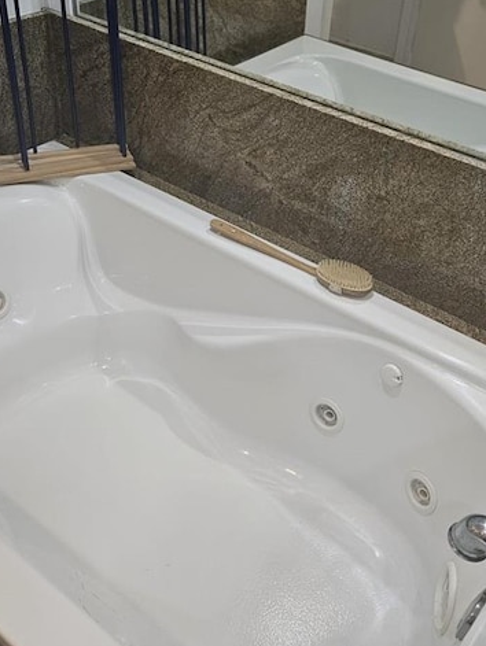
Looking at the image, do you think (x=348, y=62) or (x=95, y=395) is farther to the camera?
(x=95, y=395)

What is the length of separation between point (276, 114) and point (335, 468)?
2.39 ft

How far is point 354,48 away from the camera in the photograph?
140cm

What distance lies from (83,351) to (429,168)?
93cm

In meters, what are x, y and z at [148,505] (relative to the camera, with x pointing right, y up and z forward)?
(-0.19, -0.37, 1.55)

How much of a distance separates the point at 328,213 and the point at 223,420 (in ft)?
1.73

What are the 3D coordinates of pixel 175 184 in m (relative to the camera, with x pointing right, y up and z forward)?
(-0.16, 0.33, 1.73)

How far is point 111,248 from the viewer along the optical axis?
1732 millimetres

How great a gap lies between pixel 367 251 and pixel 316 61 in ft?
1.30

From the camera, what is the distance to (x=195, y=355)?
1670 millimetres

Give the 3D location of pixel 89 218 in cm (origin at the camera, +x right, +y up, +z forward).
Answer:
(-36, 24, 172)

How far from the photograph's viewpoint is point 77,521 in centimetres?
151

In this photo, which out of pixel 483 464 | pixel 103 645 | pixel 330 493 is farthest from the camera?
pixel 330 493

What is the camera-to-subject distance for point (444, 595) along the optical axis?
128cm

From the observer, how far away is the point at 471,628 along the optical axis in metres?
0.93

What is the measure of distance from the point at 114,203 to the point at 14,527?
0.71 metres

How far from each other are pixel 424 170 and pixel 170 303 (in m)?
0.68

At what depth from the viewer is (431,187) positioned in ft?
4.24

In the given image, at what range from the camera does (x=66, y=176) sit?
1683 mm

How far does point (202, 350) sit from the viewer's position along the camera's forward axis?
1648 millimetres

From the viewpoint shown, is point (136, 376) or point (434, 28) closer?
point (434, 28)

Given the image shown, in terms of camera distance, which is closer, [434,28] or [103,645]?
[103,645]

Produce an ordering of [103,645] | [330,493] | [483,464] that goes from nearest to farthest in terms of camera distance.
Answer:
[103,645] < [483,464] < [330,493]
